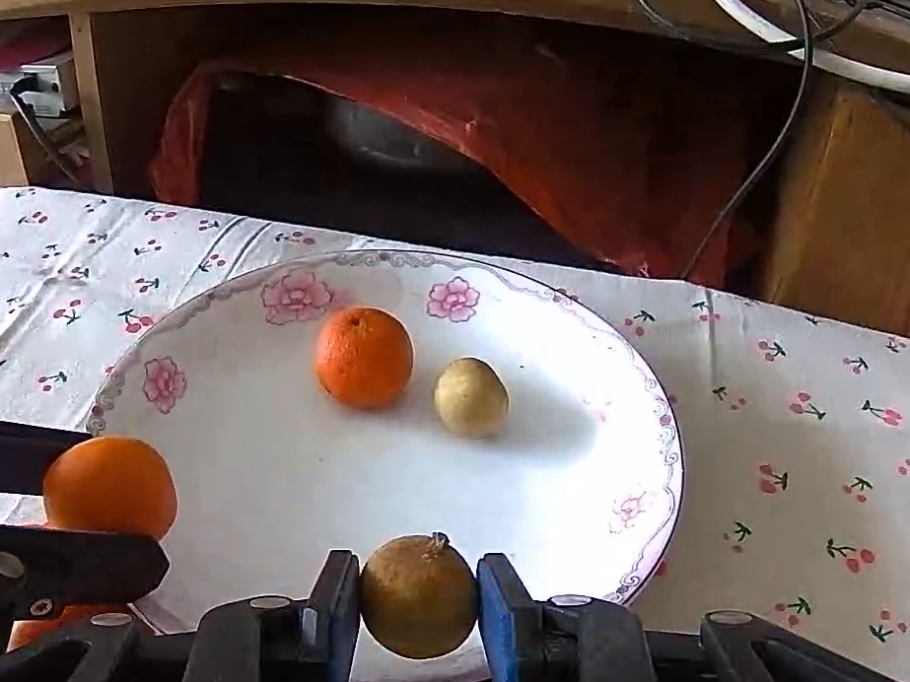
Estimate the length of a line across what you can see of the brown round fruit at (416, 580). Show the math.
True span ~ 2.5 cm
Opposite edges: (412, 535), (425, 659)
Span in the image = sqrt((425 - 412)**2 + (659 - 535)**2) = 125 px
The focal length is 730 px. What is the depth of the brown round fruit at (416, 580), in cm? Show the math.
Distance from the camera = focal length * true span / span in the image = 730 * 2.5 / 125 = 14.6 cm
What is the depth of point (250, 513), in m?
0.22
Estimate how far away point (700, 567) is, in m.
0.21
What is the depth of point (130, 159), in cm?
42.1
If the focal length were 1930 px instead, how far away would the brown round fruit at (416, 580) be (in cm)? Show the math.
Distance from the camera = focal length * true span / span in the image = 1930 * 2.5 / 125 = 38.6 cm
